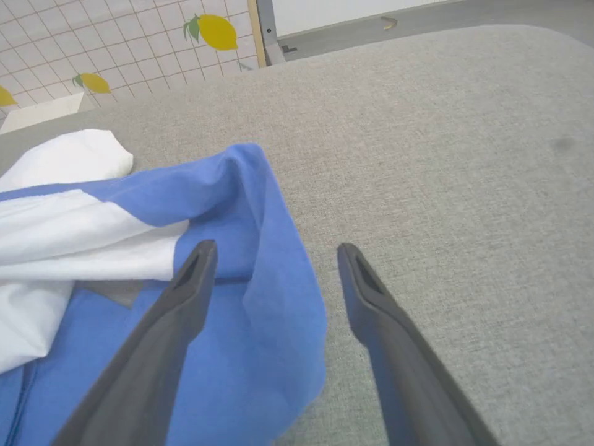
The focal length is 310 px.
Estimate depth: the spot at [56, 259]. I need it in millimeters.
It's 144 millimeters away.
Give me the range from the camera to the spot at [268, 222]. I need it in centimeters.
It's 12.4 centimeters away.
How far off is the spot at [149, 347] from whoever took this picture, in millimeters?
That's 62 millimeters.
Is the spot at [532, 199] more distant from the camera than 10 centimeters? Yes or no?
yes
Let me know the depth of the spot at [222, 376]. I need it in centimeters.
Around 14.4 centimeters.
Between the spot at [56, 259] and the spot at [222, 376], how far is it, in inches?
roughly 4.1 inches
